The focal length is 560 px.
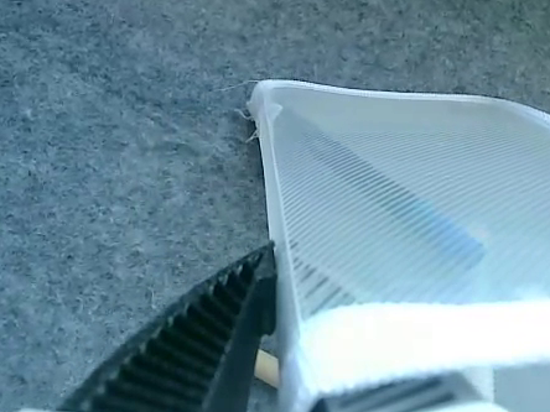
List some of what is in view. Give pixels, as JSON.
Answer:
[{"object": "translucent white pouch", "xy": [455, 206]}]

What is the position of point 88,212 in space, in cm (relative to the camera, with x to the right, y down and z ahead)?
(-8.5, 0.3, 25.9)

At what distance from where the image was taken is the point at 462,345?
99 millimetres

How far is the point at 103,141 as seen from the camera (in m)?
0.267

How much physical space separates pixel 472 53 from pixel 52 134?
8.57 inches

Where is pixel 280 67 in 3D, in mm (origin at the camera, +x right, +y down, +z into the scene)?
(3, -71, 283)

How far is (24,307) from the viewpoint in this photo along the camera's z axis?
0.248 meters

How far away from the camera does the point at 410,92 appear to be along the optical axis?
0.942 feet

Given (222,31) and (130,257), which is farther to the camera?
(222,31)

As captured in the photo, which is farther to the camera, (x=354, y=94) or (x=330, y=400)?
(x=354, y=94)

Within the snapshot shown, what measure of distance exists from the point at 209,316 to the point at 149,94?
0.183 m

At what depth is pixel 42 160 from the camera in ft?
0.861

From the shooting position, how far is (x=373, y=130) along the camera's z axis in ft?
0.834

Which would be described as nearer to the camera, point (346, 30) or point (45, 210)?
point (45, 210)

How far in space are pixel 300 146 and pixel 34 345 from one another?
5.63 inches

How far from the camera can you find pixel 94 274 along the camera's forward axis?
0.831ft

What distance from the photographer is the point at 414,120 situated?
0.835 ft

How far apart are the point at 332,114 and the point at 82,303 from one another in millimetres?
144
